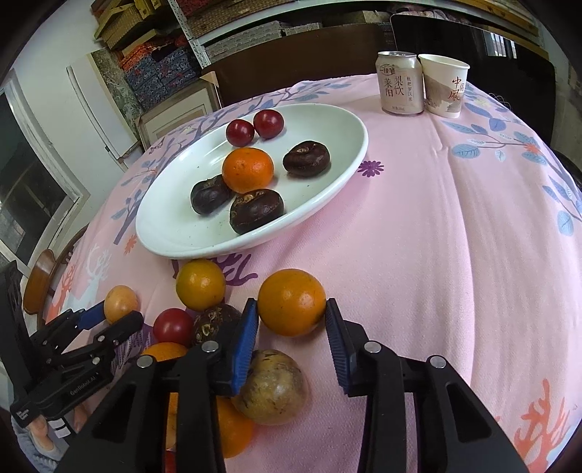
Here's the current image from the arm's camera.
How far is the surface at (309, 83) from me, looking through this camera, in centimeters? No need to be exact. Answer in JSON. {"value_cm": 41}
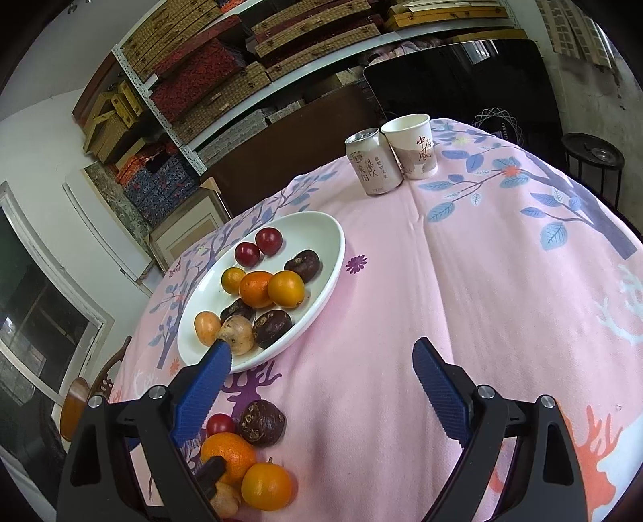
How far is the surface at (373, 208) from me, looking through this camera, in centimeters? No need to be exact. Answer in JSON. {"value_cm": 33}
